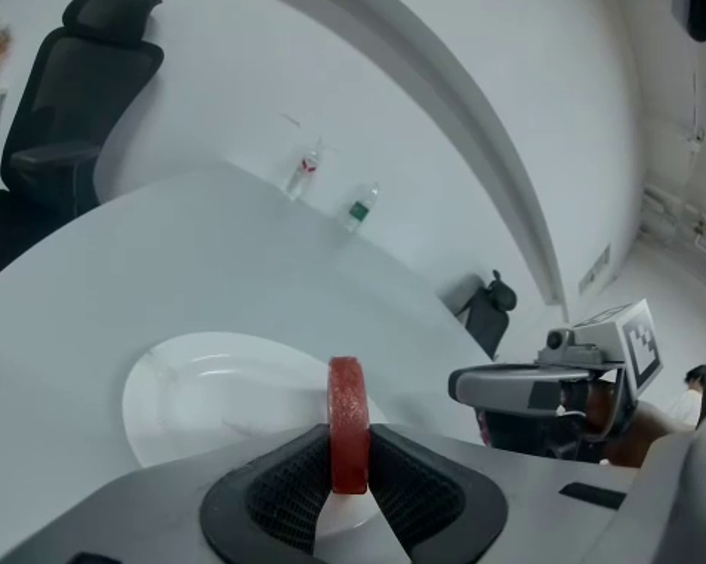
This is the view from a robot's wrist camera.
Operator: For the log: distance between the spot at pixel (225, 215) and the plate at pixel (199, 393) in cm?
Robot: 30.8 cm
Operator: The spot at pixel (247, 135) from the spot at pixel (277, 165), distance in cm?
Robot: 14.6 cm
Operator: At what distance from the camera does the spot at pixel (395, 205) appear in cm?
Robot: 96.4 cm
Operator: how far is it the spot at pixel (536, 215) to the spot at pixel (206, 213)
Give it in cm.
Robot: 152.1 cm
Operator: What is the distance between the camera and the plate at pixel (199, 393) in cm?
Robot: 10.0 cm
